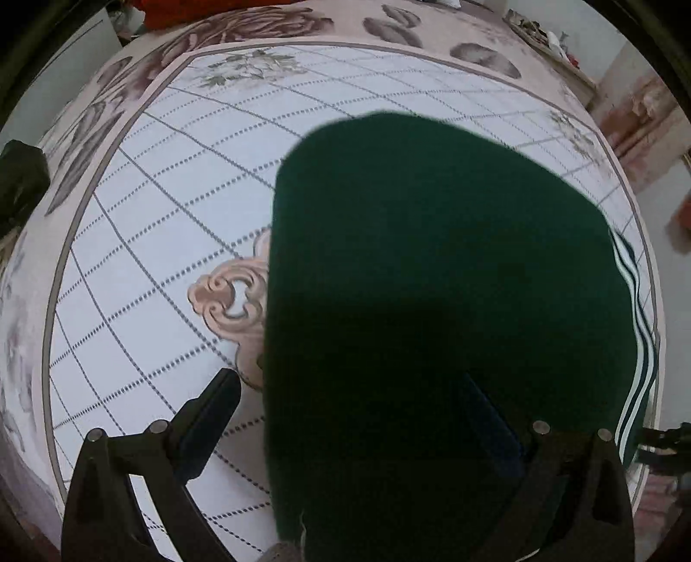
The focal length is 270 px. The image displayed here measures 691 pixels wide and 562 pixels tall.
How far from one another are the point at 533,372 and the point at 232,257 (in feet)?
0.646

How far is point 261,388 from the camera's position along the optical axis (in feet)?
0.466

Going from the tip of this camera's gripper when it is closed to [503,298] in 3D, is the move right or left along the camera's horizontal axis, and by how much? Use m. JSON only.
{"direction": "right", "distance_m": 0.084}

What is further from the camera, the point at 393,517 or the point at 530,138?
the point at 530,138

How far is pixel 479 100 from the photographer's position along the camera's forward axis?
0.237 meters

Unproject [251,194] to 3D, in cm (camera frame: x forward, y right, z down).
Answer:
(17.4, -7.0, -7.2)

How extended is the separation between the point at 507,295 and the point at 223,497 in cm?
21.1

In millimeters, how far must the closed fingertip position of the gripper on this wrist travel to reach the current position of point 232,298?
82

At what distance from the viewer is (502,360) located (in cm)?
11.7

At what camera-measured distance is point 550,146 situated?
226 mm

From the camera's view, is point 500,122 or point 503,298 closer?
point 503,298

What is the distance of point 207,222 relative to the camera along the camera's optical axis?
166 millimetres

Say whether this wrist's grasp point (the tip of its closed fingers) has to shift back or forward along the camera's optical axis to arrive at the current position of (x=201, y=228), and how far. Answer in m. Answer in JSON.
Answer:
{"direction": "forward", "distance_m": 0.035}

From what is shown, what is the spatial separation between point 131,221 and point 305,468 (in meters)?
0.227

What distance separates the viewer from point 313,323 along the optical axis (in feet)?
0.395

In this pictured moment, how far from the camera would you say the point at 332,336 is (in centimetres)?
12.0

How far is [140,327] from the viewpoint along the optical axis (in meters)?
0.143

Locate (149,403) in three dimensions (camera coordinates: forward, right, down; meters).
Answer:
(0.131, -0.134, 0.075)

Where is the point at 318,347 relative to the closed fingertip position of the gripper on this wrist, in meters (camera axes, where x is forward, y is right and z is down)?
(-0.011, -0.013, -0.010)

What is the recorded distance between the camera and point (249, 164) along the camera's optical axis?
0.595 feet

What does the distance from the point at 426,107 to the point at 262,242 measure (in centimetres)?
22.1

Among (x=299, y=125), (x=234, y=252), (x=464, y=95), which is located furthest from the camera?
(x=464, y=95)

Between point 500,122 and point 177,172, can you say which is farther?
point 500,122

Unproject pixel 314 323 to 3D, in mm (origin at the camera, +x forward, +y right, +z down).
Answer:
(120, -15, 14)

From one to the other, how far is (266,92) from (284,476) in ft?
1.074

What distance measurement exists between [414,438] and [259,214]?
168mm

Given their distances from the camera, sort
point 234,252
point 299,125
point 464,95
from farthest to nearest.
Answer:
point 464,95, point 299,125, point 234,252
